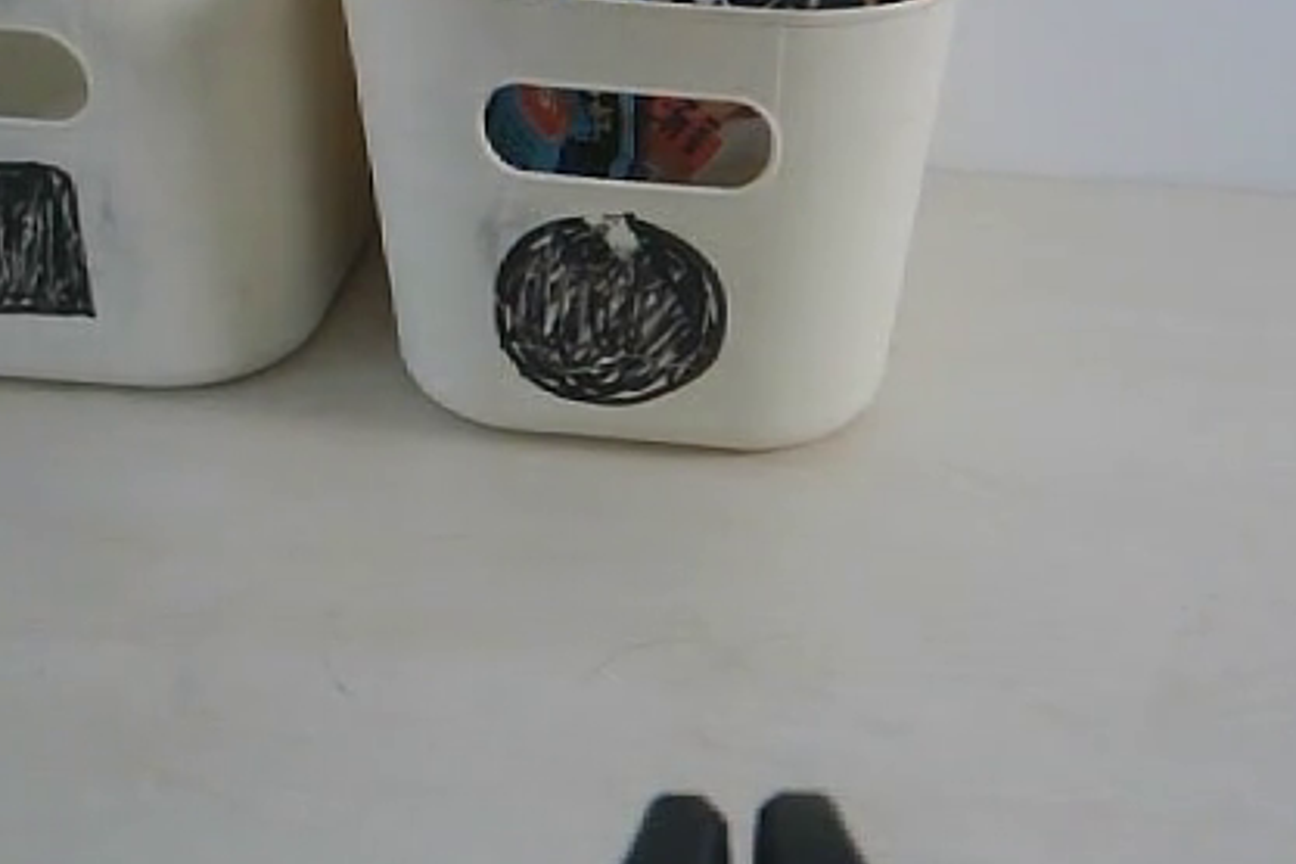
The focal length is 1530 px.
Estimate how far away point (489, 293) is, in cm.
44.2
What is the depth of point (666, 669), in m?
0.40
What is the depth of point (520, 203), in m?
0.42
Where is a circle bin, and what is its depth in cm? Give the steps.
Position in the image: (775, 268)
Opposite edges: (368, 130), (930, 130)
Apparent size = 930 - 368 = 562 px
True size ≈ 15.7 cm
Depth = focal length · true size / apparent size = 1530 · 15.7 / 562 = 42.7 cm
